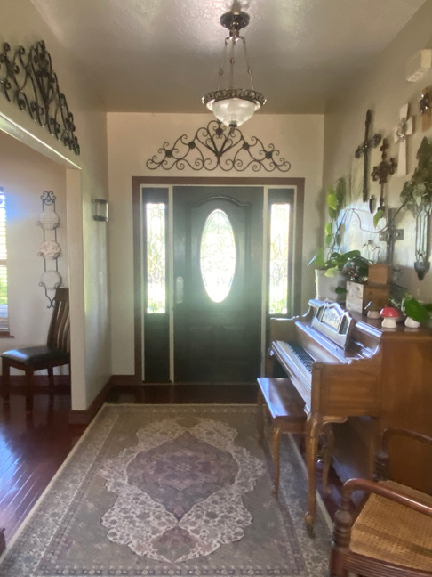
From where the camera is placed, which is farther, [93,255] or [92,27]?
[93,255]

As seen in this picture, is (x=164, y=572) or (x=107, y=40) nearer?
(x=164, y=572)

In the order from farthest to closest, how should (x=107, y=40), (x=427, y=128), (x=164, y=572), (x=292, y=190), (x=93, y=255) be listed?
(x=292, y=190)
(x=93, y=255)
(x=107, y=40)
(x=427, y=128)
(x=164, y=572)

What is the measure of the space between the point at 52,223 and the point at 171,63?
1972 millimetres

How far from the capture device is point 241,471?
274cm

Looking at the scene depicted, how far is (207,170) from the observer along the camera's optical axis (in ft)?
14.1

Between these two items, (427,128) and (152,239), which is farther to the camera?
(152,239)

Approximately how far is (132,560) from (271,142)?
376 centimetres

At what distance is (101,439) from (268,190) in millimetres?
2851

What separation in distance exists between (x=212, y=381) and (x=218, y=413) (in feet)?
2.76

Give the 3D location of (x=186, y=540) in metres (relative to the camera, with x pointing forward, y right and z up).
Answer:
(2.09, -0.15, -1.28)

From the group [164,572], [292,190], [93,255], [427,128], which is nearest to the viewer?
[164,572]

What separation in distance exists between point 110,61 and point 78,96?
378 millimetres

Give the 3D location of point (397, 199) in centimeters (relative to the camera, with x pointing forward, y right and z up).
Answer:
(267, 114, 56)

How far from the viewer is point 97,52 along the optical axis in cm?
295

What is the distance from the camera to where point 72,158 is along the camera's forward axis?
3080 millimetres

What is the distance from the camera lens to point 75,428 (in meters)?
3.38

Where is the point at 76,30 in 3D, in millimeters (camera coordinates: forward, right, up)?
(2659, -874, 1615)

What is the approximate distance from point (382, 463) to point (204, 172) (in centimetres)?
321

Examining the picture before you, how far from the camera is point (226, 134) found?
4258mm

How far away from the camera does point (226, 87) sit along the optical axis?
354 cm

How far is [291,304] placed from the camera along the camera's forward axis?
447 cm

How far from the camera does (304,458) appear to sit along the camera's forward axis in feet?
9.72
